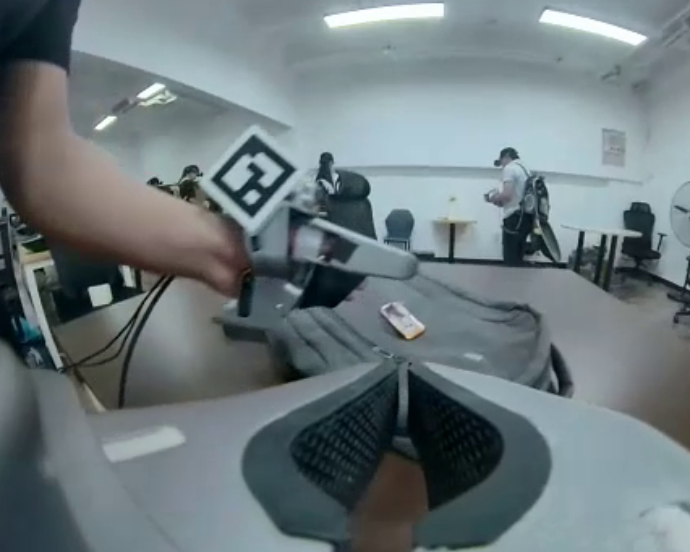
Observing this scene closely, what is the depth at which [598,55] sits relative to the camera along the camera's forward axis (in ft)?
3.991

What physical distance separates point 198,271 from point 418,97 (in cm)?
355.9

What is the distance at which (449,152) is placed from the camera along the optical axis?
275.9cm

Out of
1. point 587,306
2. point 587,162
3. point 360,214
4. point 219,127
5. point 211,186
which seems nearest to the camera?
point 211,186

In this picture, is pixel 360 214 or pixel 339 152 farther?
pixel 339 152

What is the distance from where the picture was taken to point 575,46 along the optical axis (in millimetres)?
1308

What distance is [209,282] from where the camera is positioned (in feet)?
0.717

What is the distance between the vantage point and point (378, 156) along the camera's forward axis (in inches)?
123.18

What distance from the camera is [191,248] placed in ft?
0.662

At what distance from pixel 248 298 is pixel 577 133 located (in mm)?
4000

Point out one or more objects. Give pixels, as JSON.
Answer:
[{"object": "bag", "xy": [454, 326]}]

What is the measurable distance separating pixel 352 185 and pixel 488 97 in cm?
271.4

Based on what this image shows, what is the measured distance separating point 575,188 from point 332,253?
384.6 cm

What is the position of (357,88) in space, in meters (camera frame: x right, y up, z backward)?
(0.053, 2.634, -2.893)

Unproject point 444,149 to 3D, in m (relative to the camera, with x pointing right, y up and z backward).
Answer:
(1.266, 1.671, -2.766)

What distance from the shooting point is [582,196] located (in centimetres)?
221.9

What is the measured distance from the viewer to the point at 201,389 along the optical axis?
292 mm
